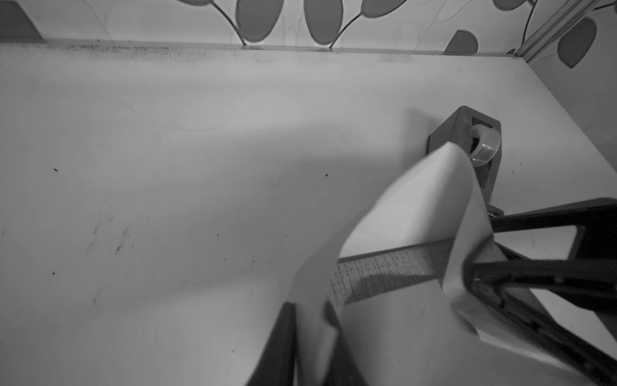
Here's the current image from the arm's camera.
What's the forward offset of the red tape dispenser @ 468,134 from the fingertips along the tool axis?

20.2 cm.

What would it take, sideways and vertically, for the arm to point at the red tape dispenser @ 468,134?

20.1 cm right; 3.0 cm up.

